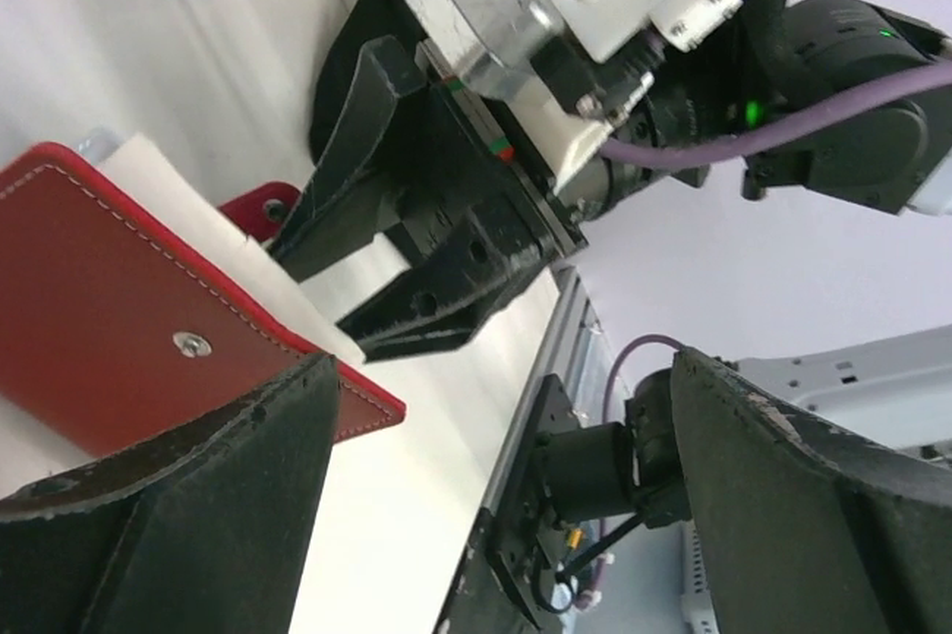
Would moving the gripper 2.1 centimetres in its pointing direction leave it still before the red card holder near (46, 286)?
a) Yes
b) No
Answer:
b)
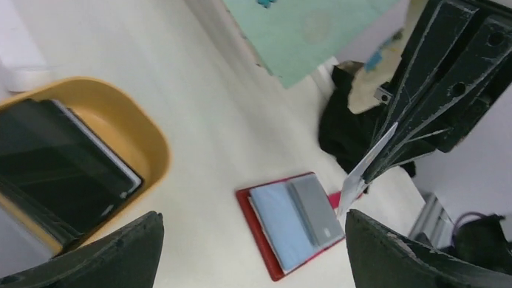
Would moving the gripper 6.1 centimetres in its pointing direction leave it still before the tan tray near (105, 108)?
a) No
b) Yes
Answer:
b)
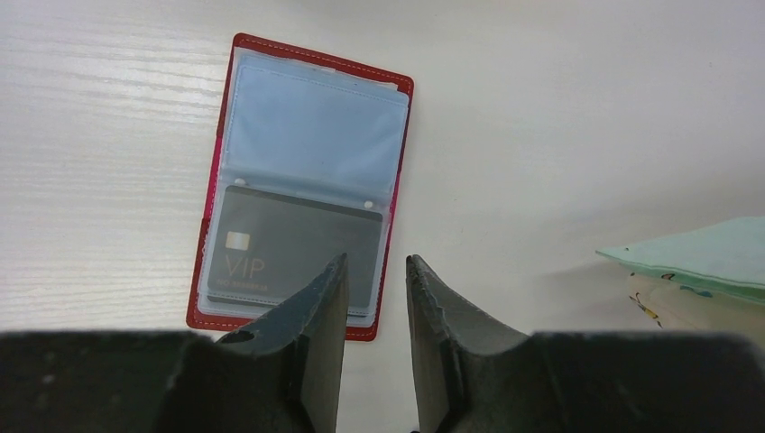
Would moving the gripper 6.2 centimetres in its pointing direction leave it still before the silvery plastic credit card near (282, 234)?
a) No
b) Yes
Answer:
a)
